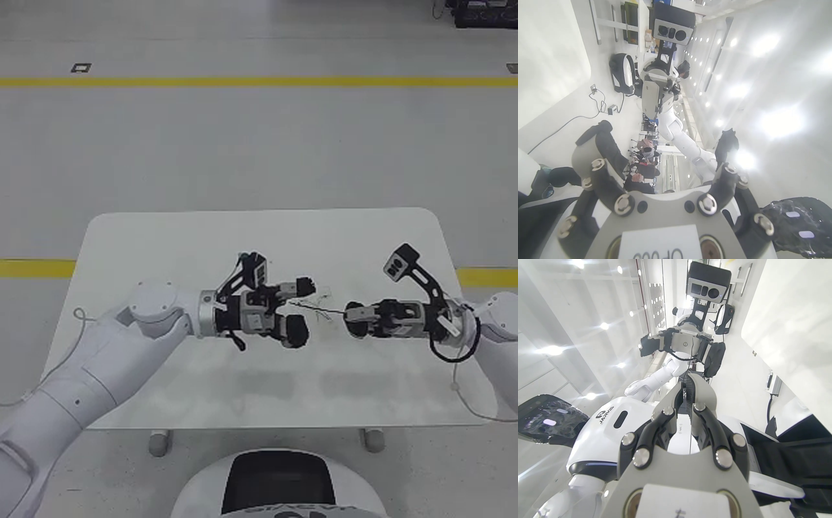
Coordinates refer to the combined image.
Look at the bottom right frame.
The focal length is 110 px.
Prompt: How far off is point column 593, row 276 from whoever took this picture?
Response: 378.6 centimetres.

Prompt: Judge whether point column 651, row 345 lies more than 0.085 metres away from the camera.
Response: Yes.

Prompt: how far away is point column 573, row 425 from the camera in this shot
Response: 45.0 centimetres.

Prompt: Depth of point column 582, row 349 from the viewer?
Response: 376.5 centimetres.

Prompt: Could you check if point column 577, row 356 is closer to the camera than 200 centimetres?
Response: No.

